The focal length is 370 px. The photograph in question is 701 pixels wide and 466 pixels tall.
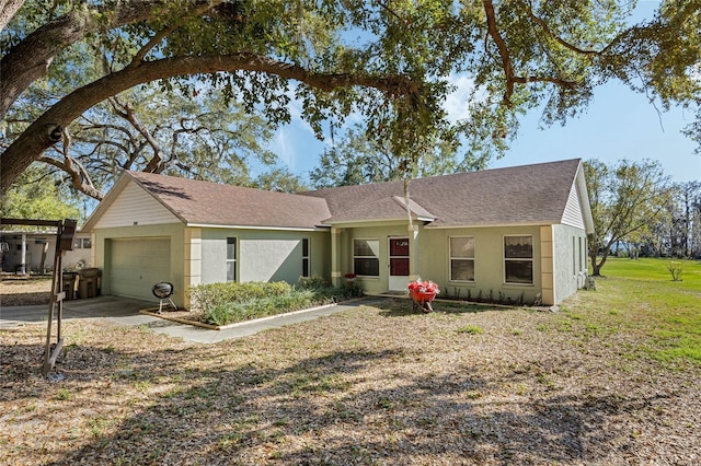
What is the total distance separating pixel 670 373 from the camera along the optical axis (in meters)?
5.75

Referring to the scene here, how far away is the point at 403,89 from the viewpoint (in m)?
6.71

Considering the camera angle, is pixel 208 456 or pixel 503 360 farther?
pixel 503 360

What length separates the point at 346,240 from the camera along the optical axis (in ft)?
50.0

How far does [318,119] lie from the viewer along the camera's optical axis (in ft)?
26.0

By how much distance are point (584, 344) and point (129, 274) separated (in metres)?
14.2

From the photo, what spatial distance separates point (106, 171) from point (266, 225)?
1449cm

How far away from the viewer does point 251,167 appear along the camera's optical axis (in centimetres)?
2342

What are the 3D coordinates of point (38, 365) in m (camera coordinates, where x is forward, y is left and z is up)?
(5.86, 4.91, -2.10)

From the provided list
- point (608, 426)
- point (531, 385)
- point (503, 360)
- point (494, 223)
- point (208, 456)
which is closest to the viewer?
point (208, 456)

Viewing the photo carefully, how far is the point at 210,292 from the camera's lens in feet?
35.6

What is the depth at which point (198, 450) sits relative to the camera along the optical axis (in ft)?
11.6

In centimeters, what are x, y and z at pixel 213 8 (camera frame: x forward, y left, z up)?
(678, 250, 410)

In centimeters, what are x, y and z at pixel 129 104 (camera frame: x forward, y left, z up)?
(1775, 1053, 614)

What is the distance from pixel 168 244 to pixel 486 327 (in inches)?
395

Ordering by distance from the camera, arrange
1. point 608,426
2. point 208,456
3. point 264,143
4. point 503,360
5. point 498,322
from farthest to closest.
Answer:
point 264,143
point 498,322
point 503,360
point 608,426
point 208,456

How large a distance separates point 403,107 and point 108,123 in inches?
746

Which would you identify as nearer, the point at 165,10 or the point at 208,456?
the point at 208,456

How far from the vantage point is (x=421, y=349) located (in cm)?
708

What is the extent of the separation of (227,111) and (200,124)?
1.71m

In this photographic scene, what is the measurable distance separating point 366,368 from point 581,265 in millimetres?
14524

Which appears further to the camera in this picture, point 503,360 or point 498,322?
point 498,322

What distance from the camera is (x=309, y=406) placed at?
4.58 meters
